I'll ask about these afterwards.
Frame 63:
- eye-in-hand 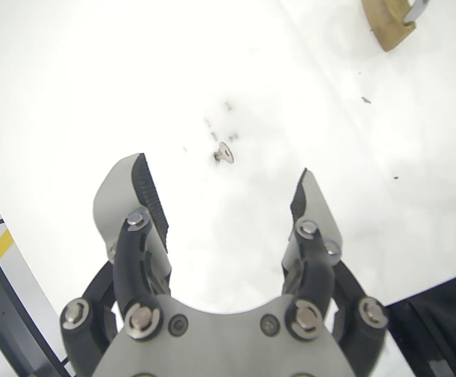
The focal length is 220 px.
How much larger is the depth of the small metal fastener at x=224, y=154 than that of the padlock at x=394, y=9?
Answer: About 8.1 cm further away.
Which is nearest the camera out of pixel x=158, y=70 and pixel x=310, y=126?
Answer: Pixel x=310, y=126 is closer.
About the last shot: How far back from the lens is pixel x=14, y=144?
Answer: It's about 27.8 cm away.
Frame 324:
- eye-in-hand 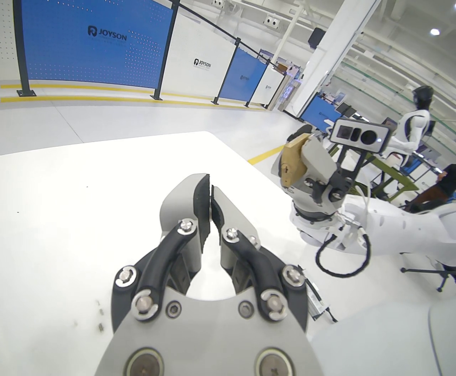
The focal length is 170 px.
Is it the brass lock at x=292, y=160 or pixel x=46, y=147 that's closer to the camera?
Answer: It's the brass lock at x=292, y=160.
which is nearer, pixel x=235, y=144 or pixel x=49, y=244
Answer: Pixel x=49, y=244 is in front.
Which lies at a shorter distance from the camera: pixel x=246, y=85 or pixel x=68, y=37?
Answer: The closer one is pixel x=68, y=37.
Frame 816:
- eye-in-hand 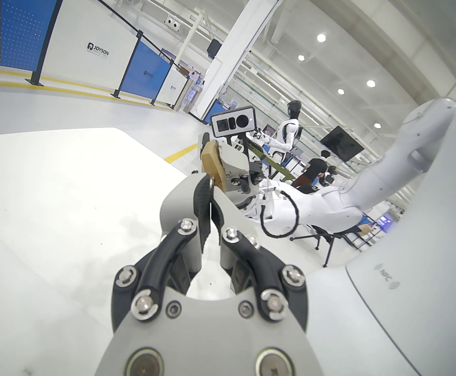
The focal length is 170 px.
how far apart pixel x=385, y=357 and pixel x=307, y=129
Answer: About 768.9 cm, straight-line.
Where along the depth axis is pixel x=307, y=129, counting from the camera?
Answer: The camera is 658.9 cm from pixel x=307, y=129.
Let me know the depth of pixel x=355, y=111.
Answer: I'd say 596.6 cm.
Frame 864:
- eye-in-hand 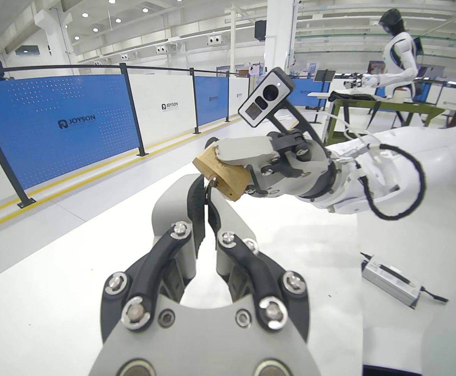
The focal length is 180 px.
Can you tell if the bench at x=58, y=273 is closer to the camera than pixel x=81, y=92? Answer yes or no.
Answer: yes
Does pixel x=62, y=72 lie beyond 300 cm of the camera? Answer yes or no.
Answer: no
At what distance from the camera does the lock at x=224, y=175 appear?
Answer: It's 13.6 cm away.
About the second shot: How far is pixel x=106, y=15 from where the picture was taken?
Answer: Pixel x=106, y=15 sits about 145.9 cm away.
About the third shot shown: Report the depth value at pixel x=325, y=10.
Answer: Pixel x=325, y=10 sits about 461.8 cm away.
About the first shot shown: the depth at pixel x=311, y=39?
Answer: I'd estimate 15.7 cm.
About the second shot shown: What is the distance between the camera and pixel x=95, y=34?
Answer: Estimated at 150.0 cm.
